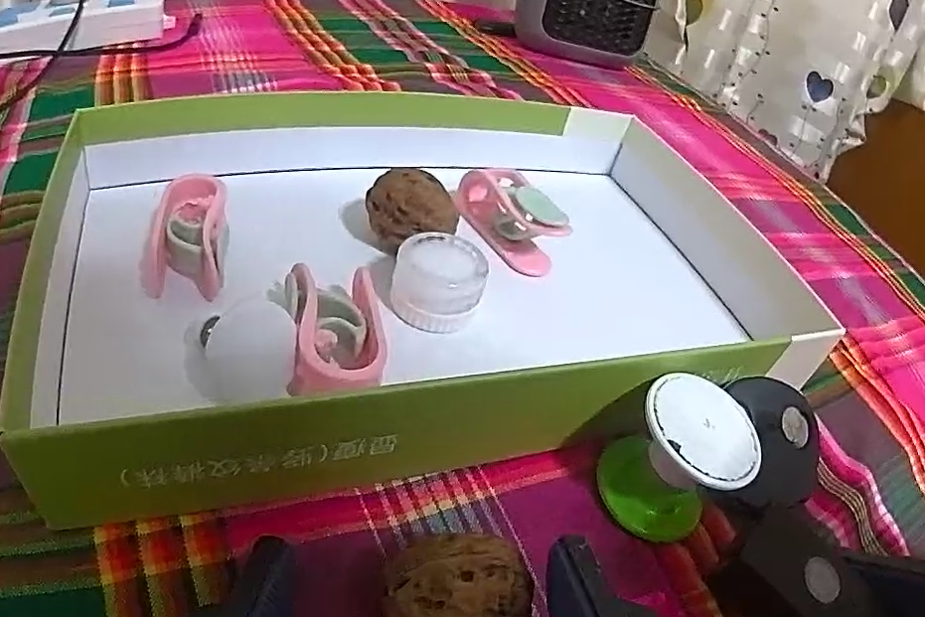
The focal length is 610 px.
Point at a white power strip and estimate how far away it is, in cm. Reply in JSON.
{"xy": [122, 22], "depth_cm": 30.7}
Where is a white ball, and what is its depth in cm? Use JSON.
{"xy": [247, 352], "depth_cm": 13.8}
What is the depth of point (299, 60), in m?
0.323
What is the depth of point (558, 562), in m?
0.107
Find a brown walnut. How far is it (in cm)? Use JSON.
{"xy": [411, 203], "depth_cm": 18.5}
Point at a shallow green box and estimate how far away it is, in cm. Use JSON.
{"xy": [322, 456], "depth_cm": 12.7}
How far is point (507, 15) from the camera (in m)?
0.501
